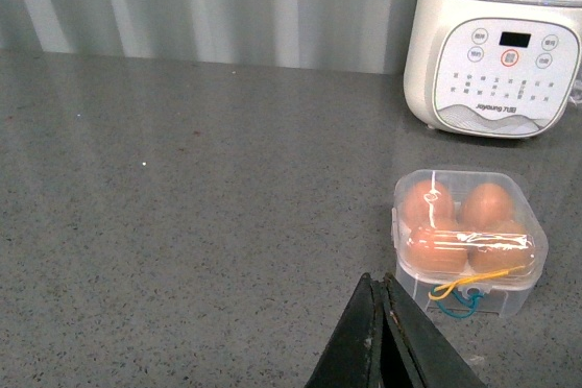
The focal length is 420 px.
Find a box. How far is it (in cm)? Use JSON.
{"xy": [466, 231], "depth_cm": 27.6}
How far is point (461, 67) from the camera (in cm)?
47.0
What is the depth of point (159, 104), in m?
0.582
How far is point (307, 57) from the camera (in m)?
0.747
